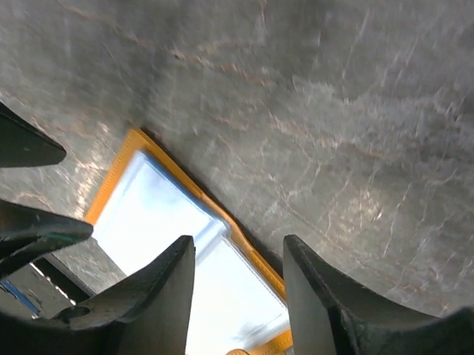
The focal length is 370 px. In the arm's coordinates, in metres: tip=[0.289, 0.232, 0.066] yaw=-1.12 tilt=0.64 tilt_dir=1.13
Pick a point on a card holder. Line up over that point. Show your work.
Card holder: pixel (151, 207)
Spot straight below the gripper: (284, 194)
Error right in the picture ≈ -0.082 m
Error up in the picture ≈ -0.019 m
Picture right, in the arm's axes = (cos(yaw), sin(yaw)) = (cos(-1.12), sin(-1.12)) = (0.436, -0.900)
Picture up, in the arm's axes = (-sin(yaw), cos(yaw)) = (0.900, 0.436)
Move = error right × picture right + error up × picture up = -0.082 × (0.436, -0.900) + (-0.019) × (0.900, 0.436) = (-0.053, 0.066) m
New position = tip + move = (0.289, 0.232) + (-0.053, 0.066) = (0.236, 0.298) m
Length of the move = √((-0.053)² + 0.066²) = 0.085 m
Lined up to begin with (within 0.02 m)? 0.085 ≥ 0.02, so no
